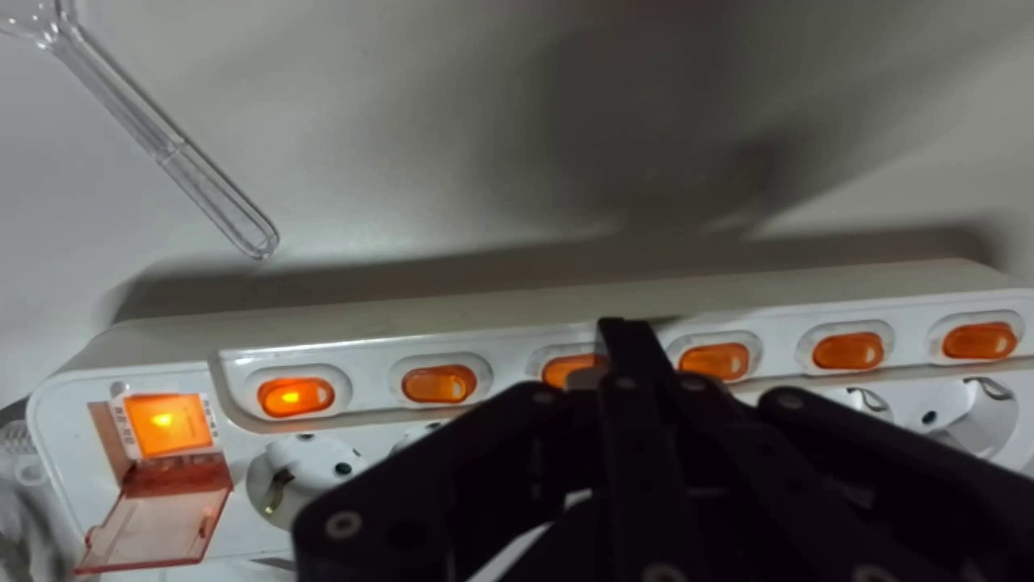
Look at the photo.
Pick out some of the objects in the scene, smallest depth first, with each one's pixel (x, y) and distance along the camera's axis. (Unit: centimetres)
clear plastic spoon: [52, 25]; 16.3 cm
white power strip: [295, 402]; 17.4 cm

